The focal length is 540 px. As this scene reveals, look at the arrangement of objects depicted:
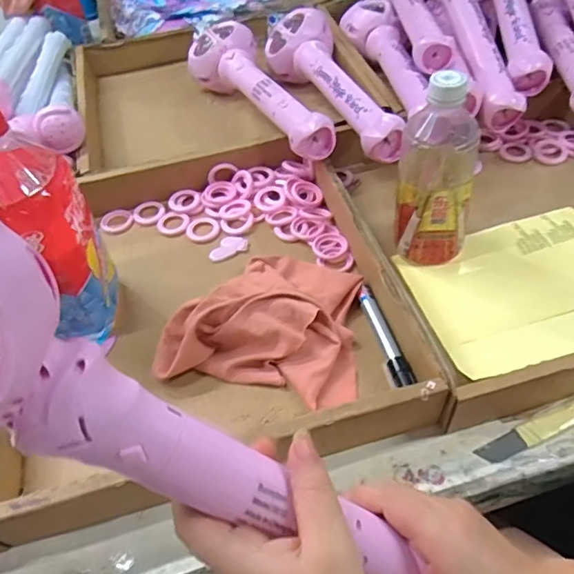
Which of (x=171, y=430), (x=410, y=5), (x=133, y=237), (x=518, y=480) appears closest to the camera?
(x=171, y=430)

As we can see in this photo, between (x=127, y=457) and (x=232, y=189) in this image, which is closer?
(x=127, y=457)

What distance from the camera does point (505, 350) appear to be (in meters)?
0.476

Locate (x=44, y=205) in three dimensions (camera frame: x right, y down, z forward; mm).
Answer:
(-188, -63, 415)

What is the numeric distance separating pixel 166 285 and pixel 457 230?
297 millimetres

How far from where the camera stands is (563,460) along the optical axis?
16.33 inches

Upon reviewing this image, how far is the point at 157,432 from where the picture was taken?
9.49 inches

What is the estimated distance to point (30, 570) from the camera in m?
0.385

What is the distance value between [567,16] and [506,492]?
2.044 feet

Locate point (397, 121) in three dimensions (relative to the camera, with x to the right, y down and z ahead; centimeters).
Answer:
(11.6, -17.4, 56.4)

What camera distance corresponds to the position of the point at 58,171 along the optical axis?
0.434m

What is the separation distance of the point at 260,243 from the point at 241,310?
12.8cm

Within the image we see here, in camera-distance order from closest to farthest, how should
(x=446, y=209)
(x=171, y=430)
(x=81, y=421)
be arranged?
(x=81, y=421), (x=171, y=430), (x=446, y=209)

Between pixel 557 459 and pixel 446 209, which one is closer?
pixel 557 459

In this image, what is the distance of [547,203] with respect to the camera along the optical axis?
1.955ft

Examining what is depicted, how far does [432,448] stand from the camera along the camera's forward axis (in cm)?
42.9

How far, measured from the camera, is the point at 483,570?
294 mm

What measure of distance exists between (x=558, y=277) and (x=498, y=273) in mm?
56

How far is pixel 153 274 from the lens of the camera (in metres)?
0.570

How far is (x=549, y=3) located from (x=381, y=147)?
1.270 feet

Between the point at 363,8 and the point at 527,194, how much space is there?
1.223 ft

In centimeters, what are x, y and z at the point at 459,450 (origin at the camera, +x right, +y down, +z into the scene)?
(13.7, 13.0, 42.7)

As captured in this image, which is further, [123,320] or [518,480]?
[123,320]
